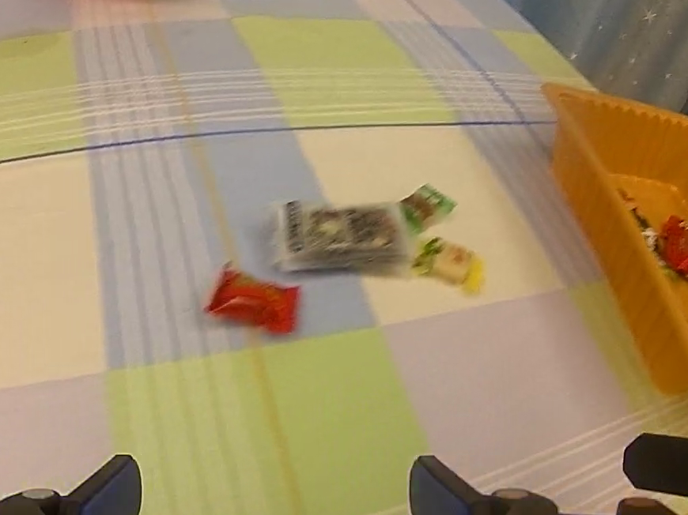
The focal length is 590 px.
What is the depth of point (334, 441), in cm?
28.3
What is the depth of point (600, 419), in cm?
30.9
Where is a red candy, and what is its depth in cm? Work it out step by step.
Position in the image: (246, 298)
Edge pixels: (215, 287), (297, 315)
Span in pixels = √((297 − 215)² + (315 − 287)²) = 87 px
True span ≈ 4.5 cm
Depth = focal length × true span ÷ span in pixels = 590 × 4.5 ÷ 87 = 30.5 cm
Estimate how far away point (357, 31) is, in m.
0.522
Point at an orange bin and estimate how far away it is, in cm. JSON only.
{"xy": [668, 159], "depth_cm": 44.7}
